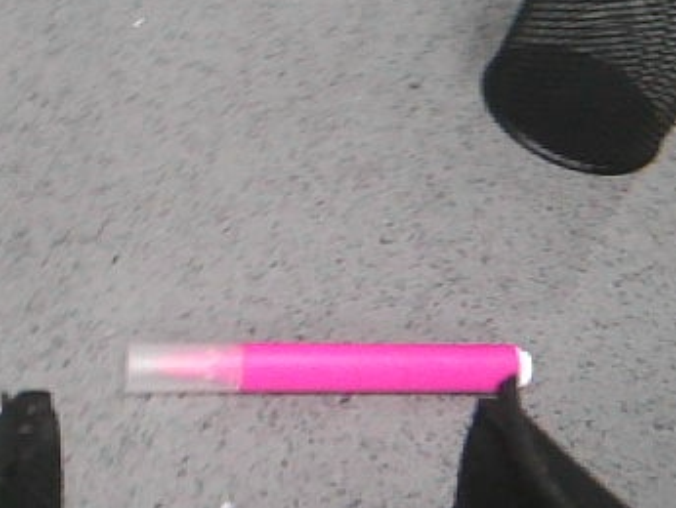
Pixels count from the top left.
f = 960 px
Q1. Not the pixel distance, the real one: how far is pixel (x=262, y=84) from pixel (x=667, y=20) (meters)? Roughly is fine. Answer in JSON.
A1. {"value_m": 0.16}

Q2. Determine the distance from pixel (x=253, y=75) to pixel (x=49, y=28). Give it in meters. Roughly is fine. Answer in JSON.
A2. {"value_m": 0.09}

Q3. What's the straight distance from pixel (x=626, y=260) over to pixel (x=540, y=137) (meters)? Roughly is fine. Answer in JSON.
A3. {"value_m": 0.06}

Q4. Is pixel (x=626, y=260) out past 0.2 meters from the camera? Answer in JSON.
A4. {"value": true}

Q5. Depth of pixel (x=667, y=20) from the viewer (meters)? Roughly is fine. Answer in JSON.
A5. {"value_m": 0.35}

